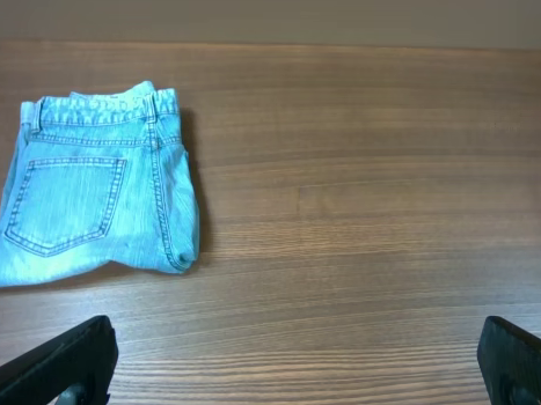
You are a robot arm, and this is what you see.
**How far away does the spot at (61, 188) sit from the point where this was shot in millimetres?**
about 483 millimeters

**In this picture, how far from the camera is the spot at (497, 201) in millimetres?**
about 543 millimeters

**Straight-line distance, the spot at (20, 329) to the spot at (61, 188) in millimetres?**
about 172 millimeters

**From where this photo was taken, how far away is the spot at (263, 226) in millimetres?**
about 520 millimeters

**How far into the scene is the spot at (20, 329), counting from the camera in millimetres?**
about 462 millimeters

